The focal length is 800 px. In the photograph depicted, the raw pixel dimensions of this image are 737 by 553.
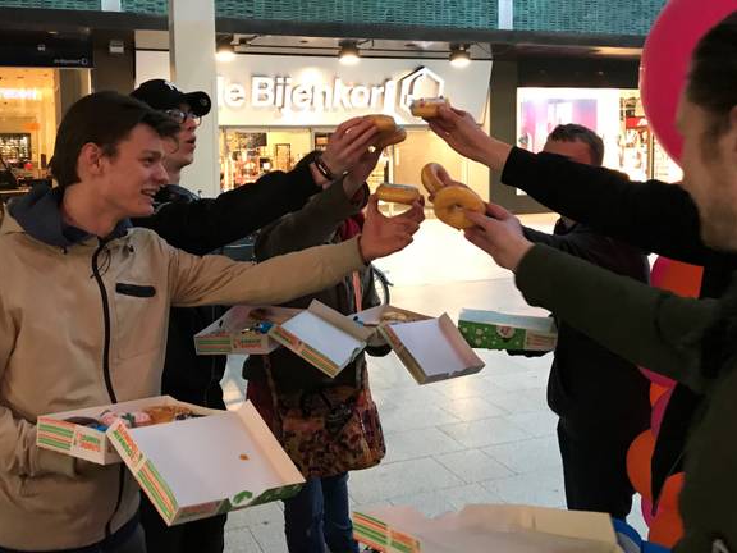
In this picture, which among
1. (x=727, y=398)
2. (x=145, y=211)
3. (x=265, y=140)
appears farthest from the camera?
(x=265, y=140)

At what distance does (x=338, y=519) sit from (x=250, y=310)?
1354 millimetres

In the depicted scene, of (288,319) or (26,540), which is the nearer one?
(26,540)

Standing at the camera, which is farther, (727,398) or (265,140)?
(265,140)

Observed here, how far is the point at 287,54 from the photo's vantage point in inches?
550

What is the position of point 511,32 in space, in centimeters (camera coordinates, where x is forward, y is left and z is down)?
(1354, -239, -410)

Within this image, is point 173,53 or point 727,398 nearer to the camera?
point 727,398

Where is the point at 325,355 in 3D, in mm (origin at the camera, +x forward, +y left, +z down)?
(1900, 102, 187)

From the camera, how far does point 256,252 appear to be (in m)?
2.57

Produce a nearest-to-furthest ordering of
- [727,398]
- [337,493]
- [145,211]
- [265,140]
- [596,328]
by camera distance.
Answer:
[727,398] < [596,328] < [145,211] < [337,493] < [265,140]

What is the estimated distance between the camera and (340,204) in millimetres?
2212

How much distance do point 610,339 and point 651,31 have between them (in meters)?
1.20

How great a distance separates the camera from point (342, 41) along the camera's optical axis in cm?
1323

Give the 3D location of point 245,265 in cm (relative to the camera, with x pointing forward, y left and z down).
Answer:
(211, 33, -3)

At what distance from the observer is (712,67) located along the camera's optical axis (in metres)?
0.94

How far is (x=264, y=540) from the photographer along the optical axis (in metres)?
3.29

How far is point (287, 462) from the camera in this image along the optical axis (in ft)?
4.72

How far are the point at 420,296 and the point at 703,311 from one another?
296 inches

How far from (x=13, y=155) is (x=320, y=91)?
5.60 m

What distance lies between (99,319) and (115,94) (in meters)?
0.53

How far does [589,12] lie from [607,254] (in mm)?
12942

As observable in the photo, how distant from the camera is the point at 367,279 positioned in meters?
2.94

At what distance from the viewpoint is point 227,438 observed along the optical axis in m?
1.50
